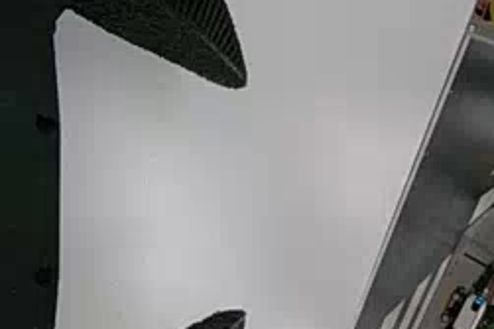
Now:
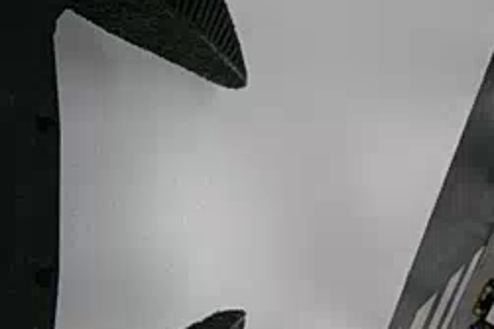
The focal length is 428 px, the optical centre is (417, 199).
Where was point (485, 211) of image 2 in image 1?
[452, 220]
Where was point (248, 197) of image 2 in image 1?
[223, 202]
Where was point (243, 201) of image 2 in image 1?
[218, 205]
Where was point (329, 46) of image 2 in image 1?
[296, 75]
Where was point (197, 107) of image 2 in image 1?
[184, 127]
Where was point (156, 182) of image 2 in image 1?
[148, 188]
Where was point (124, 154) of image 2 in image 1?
[124, 165]
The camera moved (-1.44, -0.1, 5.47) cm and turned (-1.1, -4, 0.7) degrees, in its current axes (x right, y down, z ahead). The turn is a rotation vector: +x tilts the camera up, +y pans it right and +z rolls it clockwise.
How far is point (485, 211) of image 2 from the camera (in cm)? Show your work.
Same point in image 1: (452, 220)
Lens distortion: small
With the camera's turn undone = (452, 220) rotated by (1.1, 4, -0.7) degrees = (482, 211)
Shift in x = 482 - 485 = -3 px, too small to triangulate
Depth ≈ 528.1 cm
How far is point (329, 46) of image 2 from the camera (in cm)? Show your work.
Same point in image 1: (296, 75)
Lens distortion: small
With the camera's turn undone = (296, 75) rotated by (1.1, 4, -0.7) degrees = (326, 70)
Shift in y = 70 - 46 = 24 px
Pixels from centre = 70 - 199 = -129 px
Depth = (focal length * move down - pixels from centre * move ahead) / shift = (428 * (-0.1) - (-129) * 5.47) / 24 = (-42.8 - (-705.63)) / 24 = 662.83 / 24 = 27.6 cm
